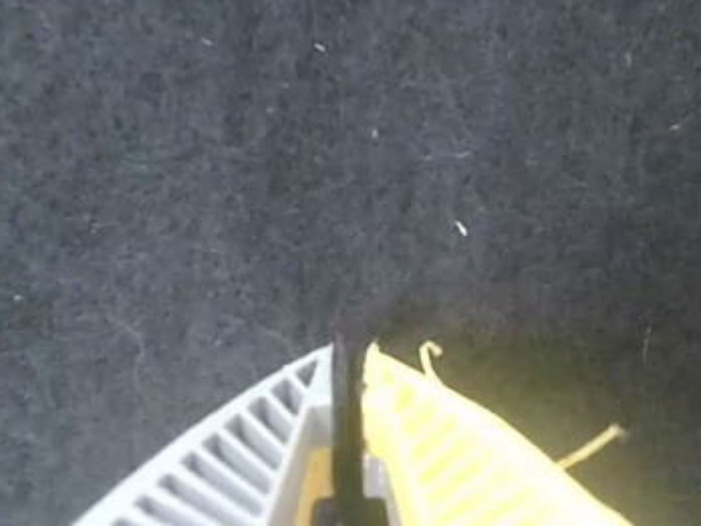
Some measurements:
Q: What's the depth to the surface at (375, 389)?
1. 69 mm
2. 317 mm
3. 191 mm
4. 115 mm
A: 4.
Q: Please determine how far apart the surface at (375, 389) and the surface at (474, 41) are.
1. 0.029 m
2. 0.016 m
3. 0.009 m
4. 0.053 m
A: 4.
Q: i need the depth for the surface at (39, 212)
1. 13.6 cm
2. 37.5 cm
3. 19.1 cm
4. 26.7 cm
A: 1.
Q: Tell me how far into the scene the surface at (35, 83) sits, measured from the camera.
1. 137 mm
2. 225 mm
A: 1.
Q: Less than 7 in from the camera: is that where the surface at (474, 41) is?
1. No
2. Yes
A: 2.
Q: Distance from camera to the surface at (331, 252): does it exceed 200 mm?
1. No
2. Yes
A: 1.
